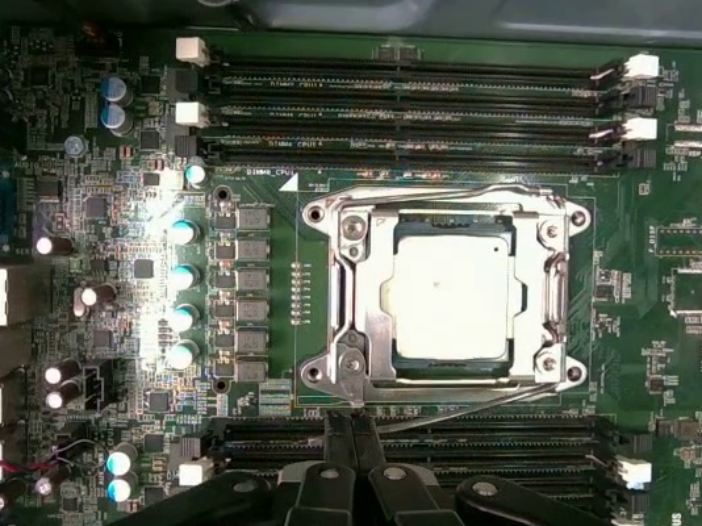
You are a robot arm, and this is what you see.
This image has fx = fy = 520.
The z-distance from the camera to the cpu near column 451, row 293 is 0.183 m.
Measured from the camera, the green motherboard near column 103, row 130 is 0.176 m away.
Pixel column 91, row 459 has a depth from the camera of 0.179 m.
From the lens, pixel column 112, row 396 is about 0.178 m away.
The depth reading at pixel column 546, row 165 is 0.191 m.
